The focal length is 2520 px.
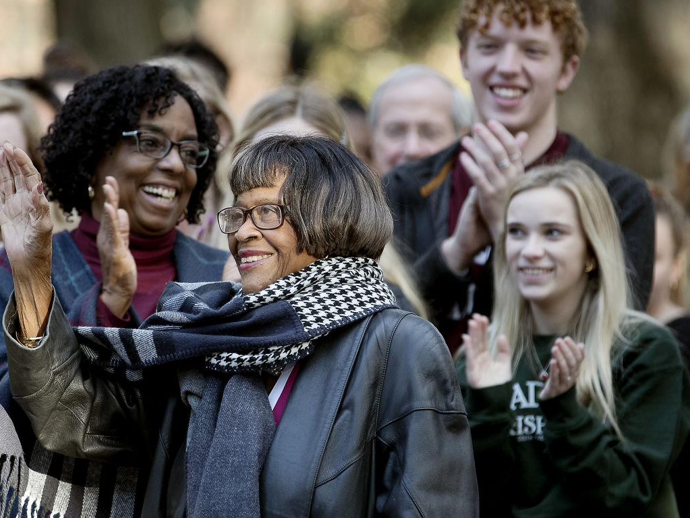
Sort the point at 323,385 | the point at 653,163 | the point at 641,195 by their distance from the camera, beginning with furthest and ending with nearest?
1. the point at 653,163
2. the point at 641,195
3. the point at 323,385

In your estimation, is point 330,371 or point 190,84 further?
point 190,84

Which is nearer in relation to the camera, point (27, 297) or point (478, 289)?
point (27, 297)

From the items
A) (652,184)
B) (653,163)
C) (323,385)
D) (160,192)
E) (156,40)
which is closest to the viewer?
(323,385)

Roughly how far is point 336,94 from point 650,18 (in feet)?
8.12

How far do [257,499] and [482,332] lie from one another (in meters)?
2.12

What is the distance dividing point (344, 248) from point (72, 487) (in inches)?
34.9

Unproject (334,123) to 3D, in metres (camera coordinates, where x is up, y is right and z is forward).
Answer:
(0.50, -0.04, 9.29)

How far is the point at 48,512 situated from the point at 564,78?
3448 millimetres

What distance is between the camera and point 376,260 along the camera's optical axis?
612cm

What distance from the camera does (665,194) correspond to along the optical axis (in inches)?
421

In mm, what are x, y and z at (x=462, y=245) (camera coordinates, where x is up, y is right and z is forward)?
(44, 384, 8263)

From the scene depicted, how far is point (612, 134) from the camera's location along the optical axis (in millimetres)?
17132

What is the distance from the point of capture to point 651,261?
8.48m

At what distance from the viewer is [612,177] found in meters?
8.54

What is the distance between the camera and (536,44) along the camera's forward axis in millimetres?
8585

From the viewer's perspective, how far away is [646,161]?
17.3m

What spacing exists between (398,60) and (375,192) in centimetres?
3232

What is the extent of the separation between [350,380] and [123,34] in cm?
1742

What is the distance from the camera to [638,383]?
300 inches

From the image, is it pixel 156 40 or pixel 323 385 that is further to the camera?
pixel 156 40

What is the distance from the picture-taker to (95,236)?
705 centimetres

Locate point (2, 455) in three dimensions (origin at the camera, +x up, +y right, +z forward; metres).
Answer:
(-0.46, -0.81, 5.95)
